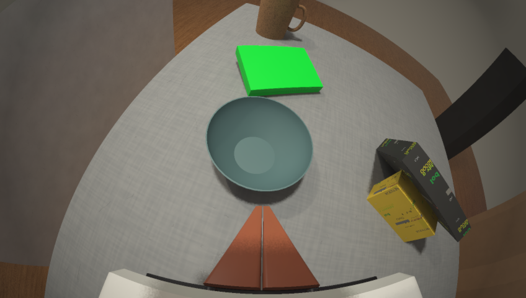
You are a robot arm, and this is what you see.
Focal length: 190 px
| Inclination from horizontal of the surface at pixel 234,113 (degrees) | 55 |
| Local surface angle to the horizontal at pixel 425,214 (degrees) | 0 |
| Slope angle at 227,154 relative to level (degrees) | 42 |
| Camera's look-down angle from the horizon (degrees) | 58 |
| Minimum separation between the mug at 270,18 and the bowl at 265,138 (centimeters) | 26.8 |
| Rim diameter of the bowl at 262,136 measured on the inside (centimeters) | 12.5 |
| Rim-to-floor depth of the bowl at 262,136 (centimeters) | 4.5 |
